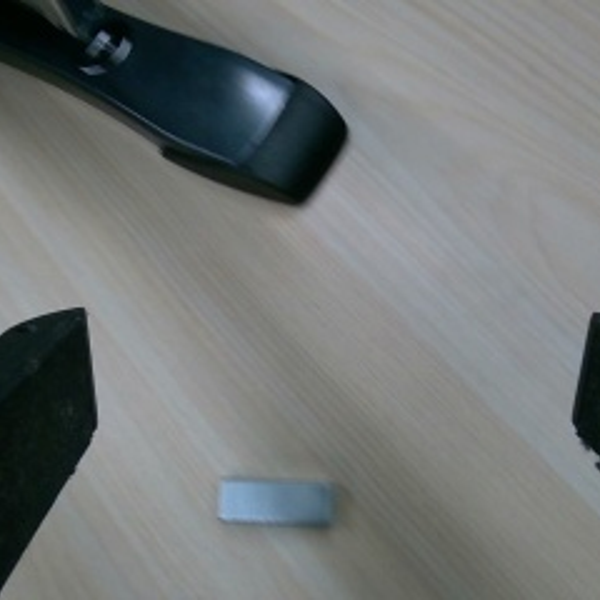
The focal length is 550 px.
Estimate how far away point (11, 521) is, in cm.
6.8
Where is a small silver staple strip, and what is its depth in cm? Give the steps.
Location: (256, 501)
Opposite edges: (218, 500), (333, 504)
Apparent size = sqrt((333 - 218)^2 + (504 - 500)^2) = 115 px
Real size: about 3.4 cm
Distance from the camera = focal length * real size / apparent size = 550 * 3.4 / 115 = 16.3 cm
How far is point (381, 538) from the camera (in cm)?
16.4
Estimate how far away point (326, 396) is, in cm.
18.0
